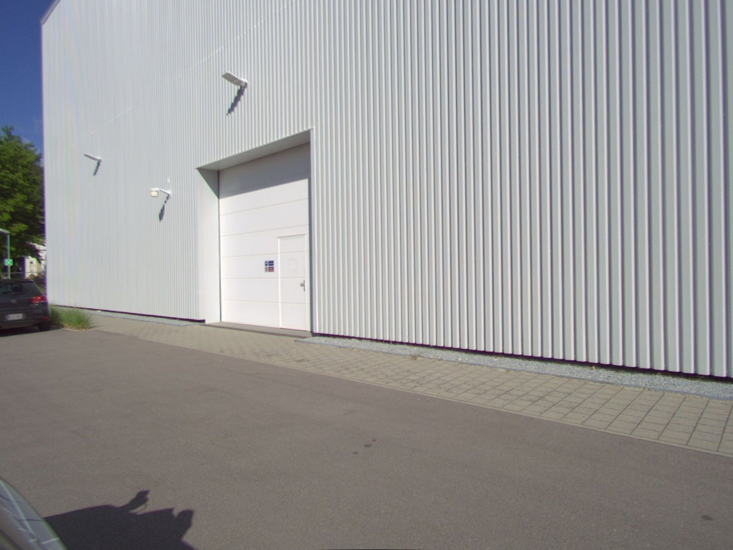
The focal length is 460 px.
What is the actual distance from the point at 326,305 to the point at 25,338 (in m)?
8.34

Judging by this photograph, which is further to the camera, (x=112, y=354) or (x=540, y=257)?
(x=112, y=354)

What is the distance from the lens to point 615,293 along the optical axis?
5757 mm

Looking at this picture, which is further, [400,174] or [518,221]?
[400,174]

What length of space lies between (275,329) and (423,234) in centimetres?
543

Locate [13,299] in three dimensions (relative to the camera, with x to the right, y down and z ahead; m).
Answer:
(-9.11, 0.60, 11.97)

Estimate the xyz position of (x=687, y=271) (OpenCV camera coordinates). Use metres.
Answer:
(3.72, -0.04, 5.22)

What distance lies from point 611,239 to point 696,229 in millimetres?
896

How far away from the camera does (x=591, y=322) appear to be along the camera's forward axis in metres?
5.95

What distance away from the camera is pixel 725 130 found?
495cm

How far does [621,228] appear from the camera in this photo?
18.5ft

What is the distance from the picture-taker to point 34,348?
10.0 m

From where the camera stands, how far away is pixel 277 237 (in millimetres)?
11615

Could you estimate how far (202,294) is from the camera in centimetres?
1321

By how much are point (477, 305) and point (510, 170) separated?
2036mm

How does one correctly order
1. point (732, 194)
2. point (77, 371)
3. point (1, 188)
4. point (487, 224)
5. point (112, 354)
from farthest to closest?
point (1, 188)
point (112, 354)
point (77, 371)
point (487, 224)
point (732, 194)

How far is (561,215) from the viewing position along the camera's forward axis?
615 cm

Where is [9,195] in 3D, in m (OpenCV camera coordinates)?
(-30.20, -6.52, 39.33)

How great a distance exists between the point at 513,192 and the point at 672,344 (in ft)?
9.20

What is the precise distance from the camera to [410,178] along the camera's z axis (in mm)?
7922

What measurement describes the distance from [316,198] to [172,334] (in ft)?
16.4

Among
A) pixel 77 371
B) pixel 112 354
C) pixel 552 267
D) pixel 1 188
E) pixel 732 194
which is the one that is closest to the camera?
pixel 732 194

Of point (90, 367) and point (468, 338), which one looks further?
point (90, 367)
